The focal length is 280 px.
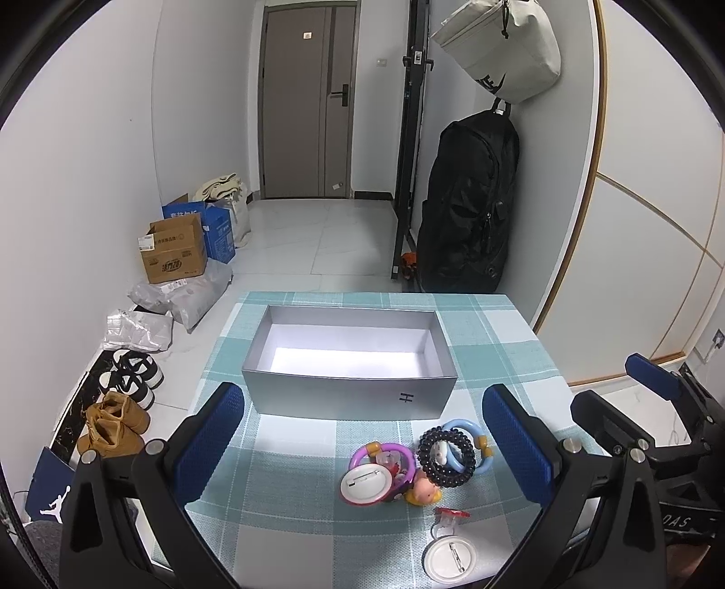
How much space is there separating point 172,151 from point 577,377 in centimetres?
191.7

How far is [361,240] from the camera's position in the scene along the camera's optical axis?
1.663m

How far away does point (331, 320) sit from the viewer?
0.982ft

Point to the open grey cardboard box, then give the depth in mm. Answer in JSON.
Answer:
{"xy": [349, 363], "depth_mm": 308}

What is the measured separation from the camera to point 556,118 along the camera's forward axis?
0.316 metres

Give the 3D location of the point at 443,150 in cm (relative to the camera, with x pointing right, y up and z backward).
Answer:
(18.6, 36.1, -54.2)

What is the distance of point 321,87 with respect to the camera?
1.794 meters

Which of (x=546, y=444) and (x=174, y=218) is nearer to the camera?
(x=546, y=444)

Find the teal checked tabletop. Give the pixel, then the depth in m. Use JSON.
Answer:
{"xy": [290, 471], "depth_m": 0.201}

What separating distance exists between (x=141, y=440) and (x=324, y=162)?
2.404 m

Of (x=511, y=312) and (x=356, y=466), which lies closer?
(x=356, y=466)

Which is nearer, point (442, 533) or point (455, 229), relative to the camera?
point (442, 533)

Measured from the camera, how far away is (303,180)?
2.321 metres

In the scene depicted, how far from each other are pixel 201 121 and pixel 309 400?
1.789 meters

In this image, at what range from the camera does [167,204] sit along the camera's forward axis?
1.045 metres

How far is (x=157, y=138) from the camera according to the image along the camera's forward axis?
2.789 ft

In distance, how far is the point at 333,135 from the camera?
6.830ft

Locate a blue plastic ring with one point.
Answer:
[476,442]

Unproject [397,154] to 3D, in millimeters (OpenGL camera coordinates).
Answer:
(317, 1375, -2200)

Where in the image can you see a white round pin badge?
[450,562]

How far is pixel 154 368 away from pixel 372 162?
7.493 feet
